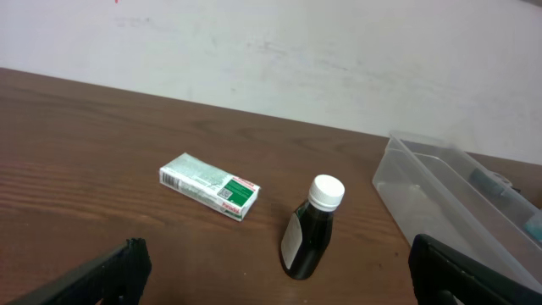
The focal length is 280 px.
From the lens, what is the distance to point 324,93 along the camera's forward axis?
24.09 inches

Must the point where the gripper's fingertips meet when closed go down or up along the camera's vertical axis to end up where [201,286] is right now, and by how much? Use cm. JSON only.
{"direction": "down", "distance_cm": 9.2}

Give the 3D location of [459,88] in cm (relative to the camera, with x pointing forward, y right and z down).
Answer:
(63.8, 43.7, -15.1)

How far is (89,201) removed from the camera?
311mm

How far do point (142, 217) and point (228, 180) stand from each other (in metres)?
0.107

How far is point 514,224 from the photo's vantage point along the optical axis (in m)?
0.342

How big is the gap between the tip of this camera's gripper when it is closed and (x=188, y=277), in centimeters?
20.4

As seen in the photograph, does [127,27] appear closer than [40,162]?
No

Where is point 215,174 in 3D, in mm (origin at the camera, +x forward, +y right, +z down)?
(357, -74, 27)

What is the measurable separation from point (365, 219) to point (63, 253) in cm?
36.2

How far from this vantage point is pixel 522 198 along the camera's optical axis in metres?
0.346

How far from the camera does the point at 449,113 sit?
2.219 ft

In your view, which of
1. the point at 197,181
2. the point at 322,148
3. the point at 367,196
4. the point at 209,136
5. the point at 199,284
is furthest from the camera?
the point at 322,148

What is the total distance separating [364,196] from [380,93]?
288 millimetres

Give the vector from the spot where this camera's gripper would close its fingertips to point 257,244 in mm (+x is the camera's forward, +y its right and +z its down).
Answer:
(220, -17, 71)

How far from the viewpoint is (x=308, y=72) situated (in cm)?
58.2

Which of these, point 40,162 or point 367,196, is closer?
point 40,162

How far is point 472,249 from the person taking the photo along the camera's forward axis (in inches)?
11.15

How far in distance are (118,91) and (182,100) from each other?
5.00 inches

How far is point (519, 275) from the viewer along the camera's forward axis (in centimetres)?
23.4

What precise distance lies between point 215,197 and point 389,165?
0.888ft

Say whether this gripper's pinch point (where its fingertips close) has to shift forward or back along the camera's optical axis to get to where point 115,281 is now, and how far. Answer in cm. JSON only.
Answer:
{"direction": "back", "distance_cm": 1.8}

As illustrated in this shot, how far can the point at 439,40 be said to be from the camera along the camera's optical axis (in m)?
0.571

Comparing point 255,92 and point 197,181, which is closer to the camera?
point 197,181

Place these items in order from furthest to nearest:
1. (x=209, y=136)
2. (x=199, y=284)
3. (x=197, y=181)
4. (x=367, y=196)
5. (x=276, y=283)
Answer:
(x=209, y=136)
(x=367, y=196)
(x=197, y=181)
(x=276, y=283)
(x=199, y=284)

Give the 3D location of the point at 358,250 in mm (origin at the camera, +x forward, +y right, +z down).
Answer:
(346, 108, 123)

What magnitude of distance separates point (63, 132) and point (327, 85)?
48.7cm
